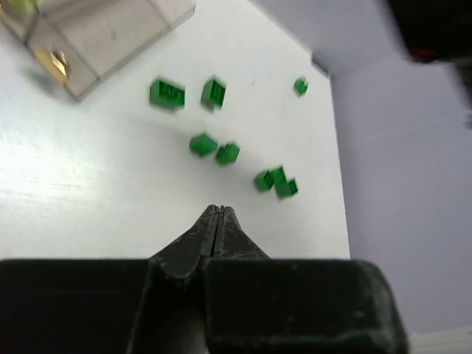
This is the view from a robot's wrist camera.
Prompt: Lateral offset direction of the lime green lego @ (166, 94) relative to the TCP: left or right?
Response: left

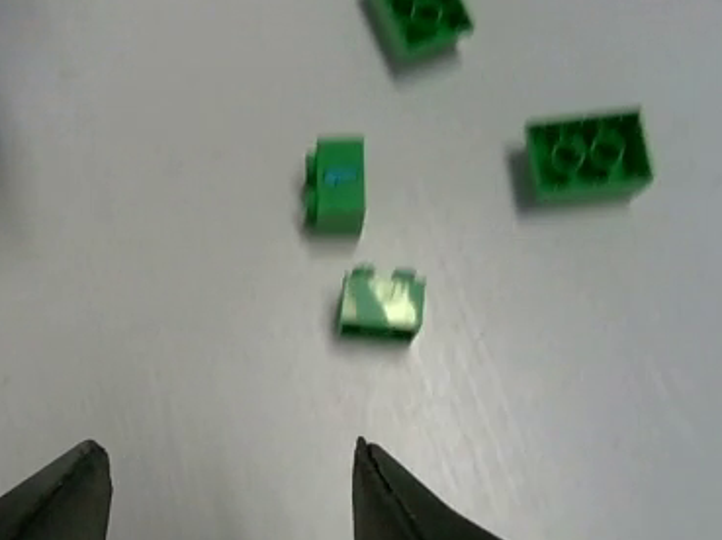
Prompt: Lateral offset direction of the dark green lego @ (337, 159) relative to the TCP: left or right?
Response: right

